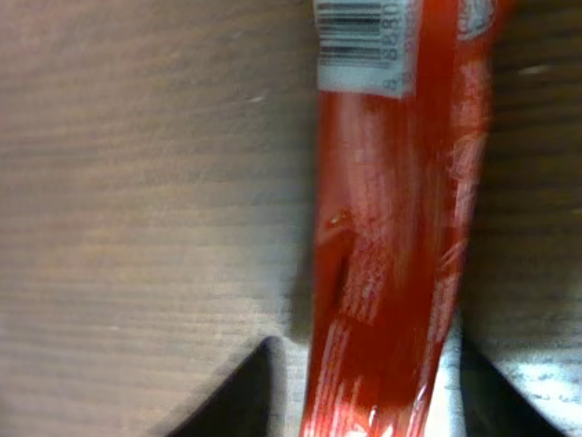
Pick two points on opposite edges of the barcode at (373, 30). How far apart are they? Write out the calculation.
Physical span ≈ 1.7 cm
Endpoints: (318, 30), (416, 30)
Span in the image = 416 - 318 = 98 px
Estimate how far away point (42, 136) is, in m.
0.10
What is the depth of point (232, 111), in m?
0.09
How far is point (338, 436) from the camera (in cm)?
9.2
